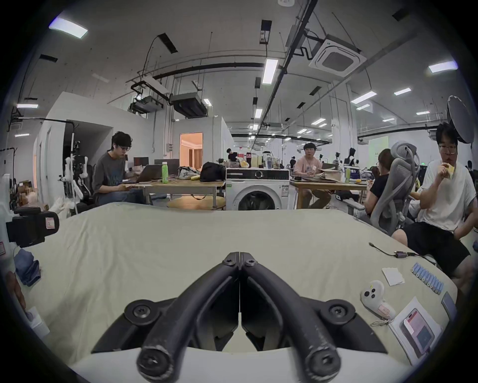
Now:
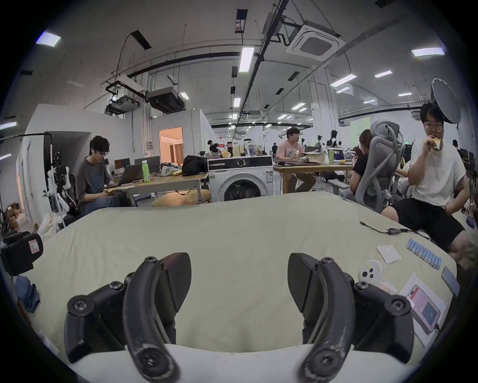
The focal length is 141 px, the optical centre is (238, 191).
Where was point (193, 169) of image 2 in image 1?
[211, 176]
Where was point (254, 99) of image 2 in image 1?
[276, 111]
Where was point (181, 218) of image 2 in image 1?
[195, 222]
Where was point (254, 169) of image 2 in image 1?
[270, 182]
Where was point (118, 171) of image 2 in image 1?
[136, 168]
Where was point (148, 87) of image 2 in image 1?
[172, 91]
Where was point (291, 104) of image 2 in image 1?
[311, 119]
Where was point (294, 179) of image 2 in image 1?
[309, 195]
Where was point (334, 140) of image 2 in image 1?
[351, 158]
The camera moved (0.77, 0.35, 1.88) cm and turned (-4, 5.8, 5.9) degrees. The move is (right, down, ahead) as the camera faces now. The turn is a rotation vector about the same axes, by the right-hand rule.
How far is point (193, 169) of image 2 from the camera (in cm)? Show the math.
Same point in image 1: (211, 176)
Lens distortion: small
Corrected for the turn = (211, 176) rotated by (4, -5.8, -5.9) degrees = (194, 169)
Shift in x = 194 − 193 = 1 px, too small to triangulate
Estimated depth ≈ 112.1 cm
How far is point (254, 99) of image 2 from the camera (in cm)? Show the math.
Same point in image 1: (276, 111)
Lens distortion: too large to triangulate
Estimated depth ≈ 720.8 cm
